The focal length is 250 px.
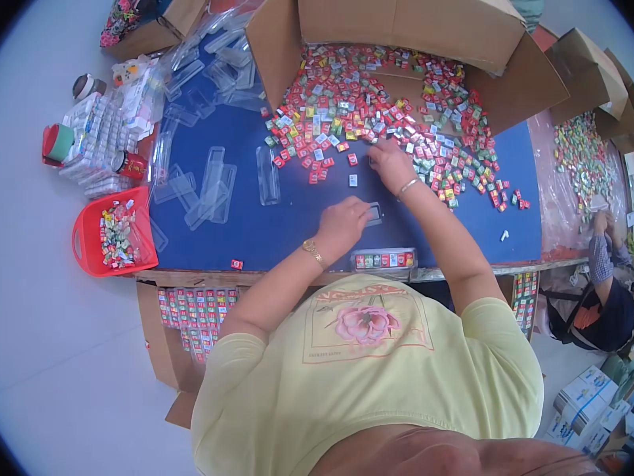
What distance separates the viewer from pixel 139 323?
29.50 inches

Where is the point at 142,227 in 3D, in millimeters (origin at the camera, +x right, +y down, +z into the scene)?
(-478, -30, 544)

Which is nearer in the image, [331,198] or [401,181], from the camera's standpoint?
[401,181]

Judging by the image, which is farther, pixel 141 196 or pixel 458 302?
pixel 141 196

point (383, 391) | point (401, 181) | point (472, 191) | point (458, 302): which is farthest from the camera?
point (472, 191)

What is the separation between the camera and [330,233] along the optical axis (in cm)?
41.7

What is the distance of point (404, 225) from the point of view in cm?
53.5

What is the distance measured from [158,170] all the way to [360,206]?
52.6cm

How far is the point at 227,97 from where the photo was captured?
522 millimetres

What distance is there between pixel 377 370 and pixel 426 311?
0.114 metres

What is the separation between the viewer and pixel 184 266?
21.69 inches

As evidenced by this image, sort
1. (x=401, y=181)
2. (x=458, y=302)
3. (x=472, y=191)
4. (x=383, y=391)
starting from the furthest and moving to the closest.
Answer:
1. (x=472, y=191)
2. (x=401, y=181)
3. (x=458, y=302)
4. (x=383, y=391)

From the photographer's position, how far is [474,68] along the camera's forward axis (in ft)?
1.411

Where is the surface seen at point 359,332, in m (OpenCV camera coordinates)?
(0.049, 0.110, 0.267)

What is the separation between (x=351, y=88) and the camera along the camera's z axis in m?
0.497

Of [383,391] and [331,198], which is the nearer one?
[383,391]

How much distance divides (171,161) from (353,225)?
0.494 m

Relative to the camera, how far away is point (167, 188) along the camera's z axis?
538mm

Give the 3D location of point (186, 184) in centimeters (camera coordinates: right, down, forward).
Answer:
(-31.9, -13.2, 53.0)

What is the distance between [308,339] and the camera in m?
0.265

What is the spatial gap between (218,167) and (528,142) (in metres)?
0.870

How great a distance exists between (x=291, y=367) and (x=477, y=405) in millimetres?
190

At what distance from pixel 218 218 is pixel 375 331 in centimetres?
43.4
